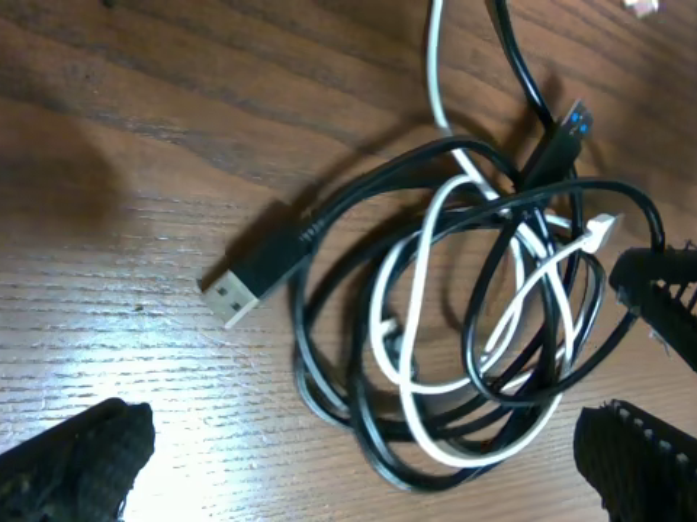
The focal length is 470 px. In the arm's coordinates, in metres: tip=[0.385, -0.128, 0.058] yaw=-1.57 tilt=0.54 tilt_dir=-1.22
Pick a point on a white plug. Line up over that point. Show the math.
White plug: at (601, 225)
Going straight down, the gripper lands at: (261, 314)
Offset right in the picture ~ 0.150 m
Offset up in the picture ~ 0.018 m
Picture right, in the arm's axes = (cos(yaw), sin(yaw)) = (cos(-1.57), sin(-1.57)) = (0.001, -1.000)
Picture up, in the arm's axes = (-sin(yaw), cos(yaw)) = (1.000, 0.001)
Move = offset right * picture right + offset up * picture up = 0.150 * (0.001, -1.000) + 0.018 * (1.000, 0.001) = (0.018, -0.150) m
Goal = tip + move = (0.385, -0.128) + (0.018, -0.150) = (0.403, -0.278) m
Length of the move = sqrt(0.018**2 + (-0.150)**2) = 0.151 m
Already lined up (within 0.02 m)? 0.151 >= 0.02, so no
